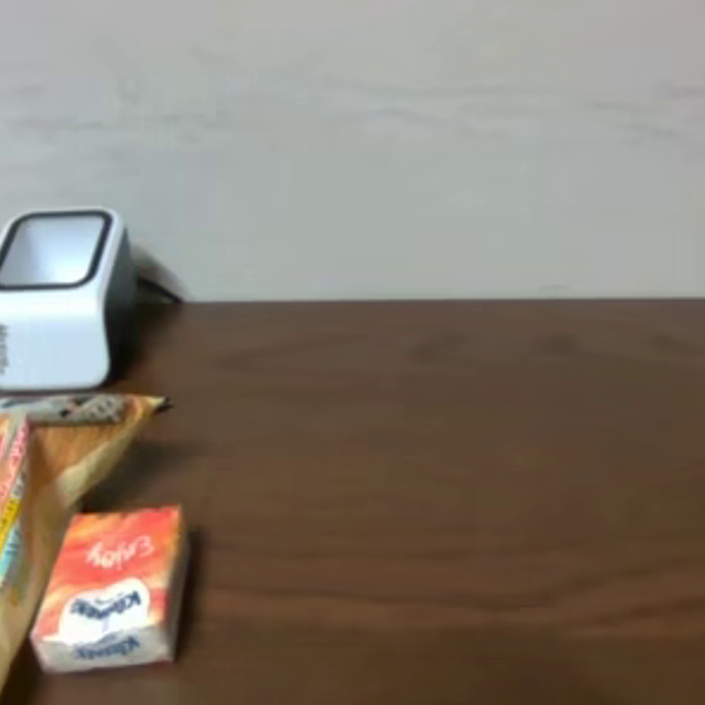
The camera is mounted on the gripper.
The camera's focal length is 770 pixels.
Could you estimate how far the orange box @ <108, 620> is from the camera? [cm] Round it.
29
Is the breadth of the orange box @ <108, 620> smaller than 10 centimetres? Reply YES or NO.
YES.
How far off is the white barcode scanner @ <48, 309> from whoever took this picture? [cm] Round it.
48
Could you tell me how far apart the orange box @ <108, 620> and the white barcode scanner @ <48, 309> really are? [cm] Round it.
26
